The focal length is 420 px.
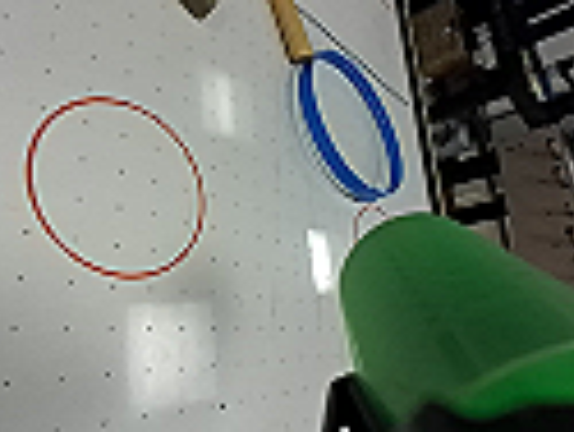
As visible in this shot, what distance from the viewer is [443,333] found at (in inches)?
3.82

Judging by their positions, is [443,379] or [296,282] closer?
[443,379]

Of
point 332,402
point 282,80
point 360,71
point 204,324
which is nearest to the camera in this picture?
point 332,402

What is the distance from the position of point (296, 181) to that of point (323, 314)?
0.447ft

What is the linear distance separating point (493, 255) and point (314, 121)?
338 millimetres

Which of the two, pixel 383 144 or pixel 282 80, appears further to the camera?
pixel 383 144

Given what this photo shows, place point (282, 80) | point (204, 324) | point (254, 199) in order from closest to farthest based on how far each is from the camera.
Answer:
point (204, 324) < point (254, 199) < point (282, 80)

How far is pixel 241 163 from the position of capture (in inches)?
14.60

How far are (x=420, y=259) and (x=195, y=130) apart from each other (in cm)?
25.7

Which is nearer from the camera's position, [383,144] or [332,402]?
[332,402]

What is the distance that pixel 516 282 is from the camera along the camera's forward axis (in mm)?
103

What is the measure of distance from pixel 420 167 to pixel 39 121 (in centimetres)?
59.1

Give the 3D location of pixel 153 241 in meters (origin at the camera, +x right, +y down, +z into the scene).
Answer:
(-0.091, 0.017, 0.287)

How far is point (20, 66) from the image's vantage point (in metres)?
0.248

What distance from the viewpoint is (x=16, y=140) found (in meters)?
0.237

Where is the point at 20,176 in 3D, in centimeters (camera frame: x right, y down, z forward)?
(-14.8, -2.2, 23.4)

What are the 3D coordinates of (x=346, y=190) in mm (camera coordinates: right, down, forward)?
(72, -30, 500)

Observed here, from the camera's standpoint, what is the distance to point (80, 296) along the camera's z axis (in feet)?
0.797

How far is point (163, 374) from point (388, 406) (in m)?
0.206

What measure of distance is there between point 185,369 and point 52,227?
0.125 metres

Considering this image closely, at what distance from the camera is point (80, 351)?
0.775 feet

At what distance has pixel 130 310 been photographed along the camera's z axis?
0.264 metres

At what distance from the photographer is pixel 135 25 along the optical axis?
0.319 m
